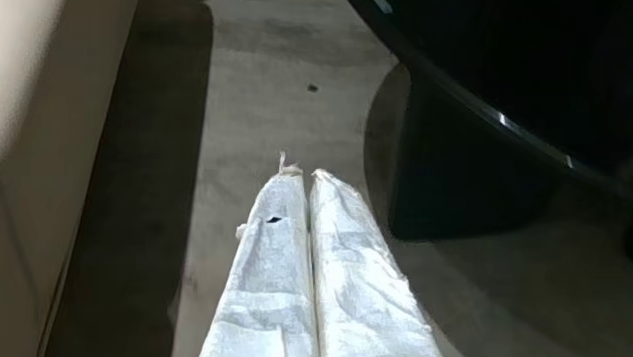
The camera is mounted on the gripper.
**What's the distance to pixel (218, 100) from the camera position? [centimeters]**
115.1

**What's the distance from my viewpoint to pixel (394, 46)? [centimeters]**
57.1

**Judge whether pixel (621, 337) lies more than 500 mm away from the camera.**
Yes.

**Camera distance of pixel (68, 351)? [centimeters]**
77.2

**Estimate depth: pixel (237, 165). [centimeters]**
104.7

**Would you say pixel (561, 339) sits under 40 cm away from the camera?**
No.

